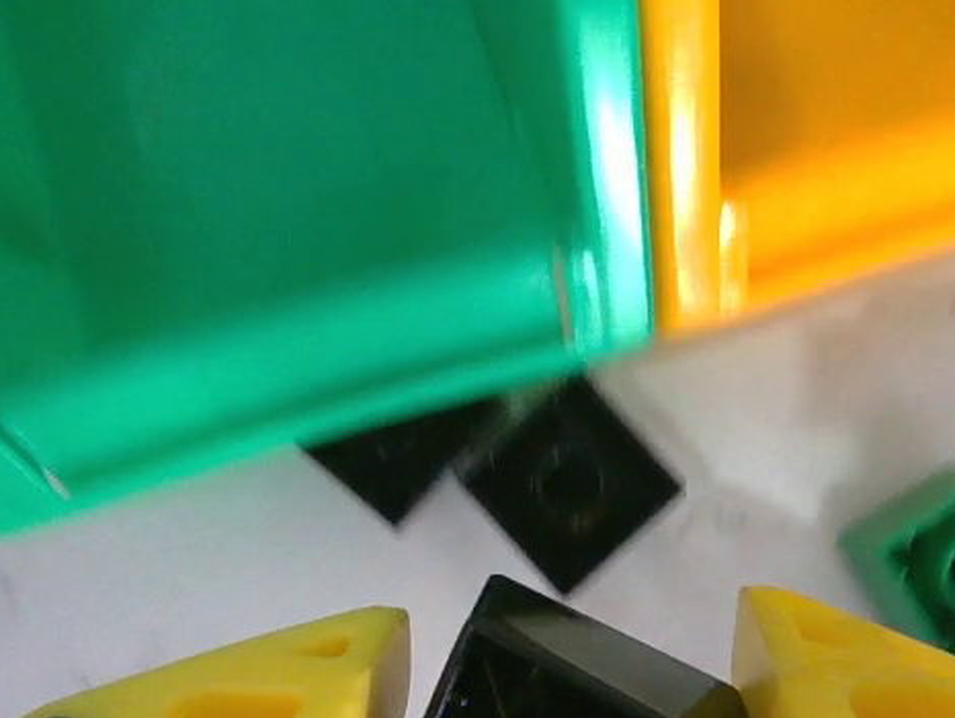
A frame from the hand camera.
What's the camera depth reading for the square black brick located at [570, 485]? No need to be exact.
Its depth is about 6 in.

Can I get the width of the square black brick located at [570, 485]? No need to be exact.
It's about 1 in across.

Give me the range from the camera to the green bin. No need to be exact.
Roughly 7 in from the viewpoint.

